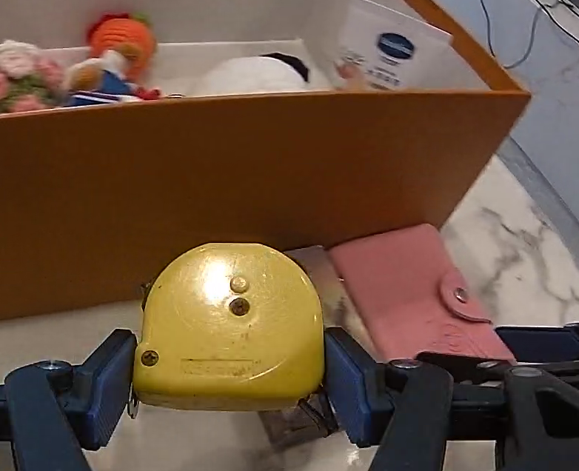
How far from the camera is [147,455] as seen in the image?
212 millimetres

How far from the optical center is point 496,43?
4.030 ft

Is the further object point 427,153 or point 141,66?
point 141,66

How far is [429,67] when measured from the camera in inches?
11.57

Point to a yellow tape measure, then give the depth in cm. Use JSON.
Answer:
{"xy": [232, 324], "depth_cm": 14.3}

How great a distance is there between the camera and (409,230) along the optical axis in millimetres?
311

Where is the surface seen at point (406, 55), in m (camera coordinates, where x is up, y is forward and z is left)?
(0.099, 0.291, -0.067)

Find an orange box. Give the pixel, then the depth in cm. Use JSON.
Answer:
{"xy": [96, 188], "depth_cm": 18.7}

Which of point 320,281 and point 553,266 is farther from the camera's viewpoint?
point 553,266

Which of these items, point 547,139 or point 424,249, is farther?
point 547,139

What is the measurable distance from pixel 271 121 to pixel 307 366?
9.5 centimetres

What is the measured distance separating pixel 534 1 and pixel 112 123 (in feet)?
4.050

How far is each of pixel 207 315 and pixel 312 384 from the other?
3.3cm

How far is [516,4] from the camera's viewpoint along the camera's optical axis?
114.4 cm

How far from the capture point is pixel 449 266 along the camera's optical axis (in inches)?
11.95

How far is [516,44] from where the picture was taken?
3.869 ft

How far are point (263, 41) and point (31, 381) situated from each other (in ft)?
1.265

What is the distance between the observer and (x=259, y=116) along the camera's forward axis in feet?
0.635

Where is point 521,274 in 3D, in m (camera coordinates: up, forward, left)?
(-0.027, 0.352, -0.158)
